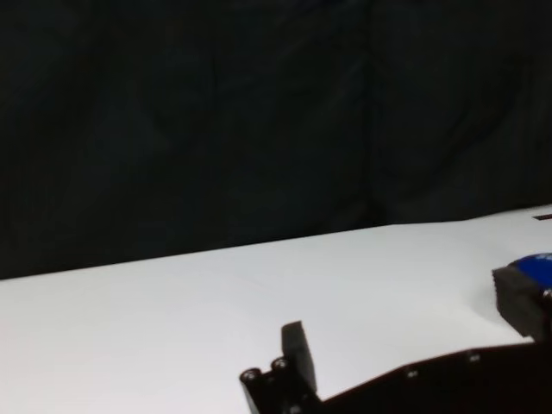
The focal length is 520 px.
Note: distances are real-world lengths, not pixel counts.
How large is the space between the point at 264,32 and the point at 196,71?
0.243 ft

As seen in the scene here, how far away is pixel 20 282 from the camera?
51.2 cm

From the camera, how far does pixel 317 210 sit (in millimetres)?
589

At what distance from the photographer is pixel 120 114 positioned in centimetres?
48.6

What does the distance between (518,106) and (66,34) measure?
463mm

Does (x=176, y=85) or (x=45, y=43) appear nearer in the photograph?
(x=45, y=43)

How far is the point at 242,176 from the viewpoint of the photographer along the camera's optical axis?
542mm

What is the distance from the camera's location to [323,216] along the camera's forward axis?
0.59 metres

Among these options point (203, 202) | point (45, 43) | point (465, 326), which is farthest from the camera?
point (203, 202)

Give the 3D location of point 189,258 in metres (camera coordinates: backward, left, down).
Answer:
(-0.549, 0.099, 0.044)

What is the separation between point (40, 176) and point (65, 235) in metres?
0.06

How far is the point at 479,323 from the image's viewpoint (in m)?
0.38

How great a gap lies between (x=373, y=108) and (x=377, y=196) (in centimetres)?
10.3

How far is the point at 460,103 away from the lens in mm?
560

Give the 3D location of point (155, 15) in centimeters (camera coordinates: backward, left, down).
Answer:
(-46.2, 11.2, -17.7)

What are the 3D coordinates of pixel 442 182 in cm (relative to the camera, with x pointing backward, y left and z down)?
(-59.1, -18.1, -3.9)

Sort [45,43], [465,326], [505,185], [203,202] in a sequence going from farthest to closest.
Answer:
[505,185]
[203,202]
[45,43]
[465,326]

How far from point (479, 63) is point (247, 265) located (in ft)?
1.05

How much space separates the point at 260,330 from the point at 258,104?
23.5cm

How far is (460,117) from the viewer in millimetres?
566

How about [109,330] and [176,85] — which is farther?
[176,85]

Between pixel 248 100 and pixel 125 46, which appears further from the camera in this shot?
pixel 248 100

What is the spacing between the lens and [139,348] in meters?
0.37
